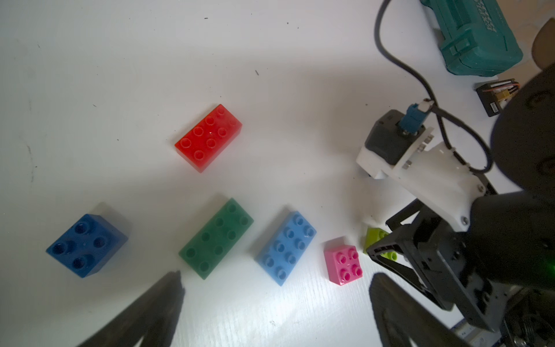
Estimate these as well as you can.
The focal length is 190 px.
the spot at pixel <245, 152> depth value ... 222 millimetres.
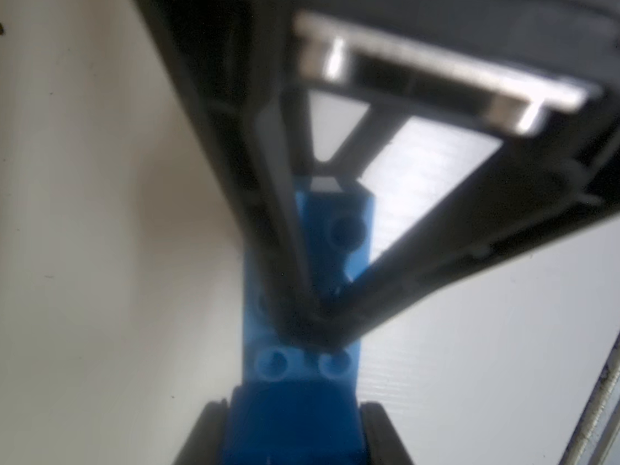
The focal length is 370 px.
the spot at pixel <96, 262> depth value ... 154 millimetres.
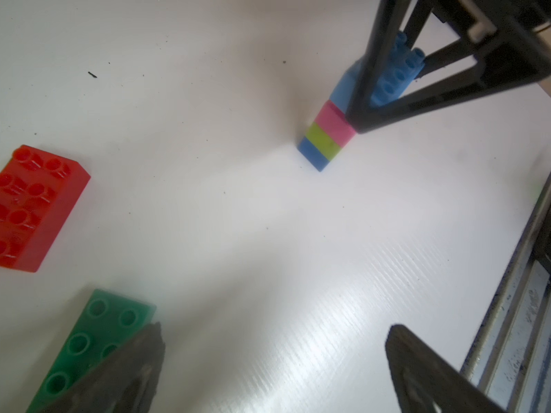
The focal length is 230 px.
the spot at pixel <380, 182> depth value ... 236 millimetres.
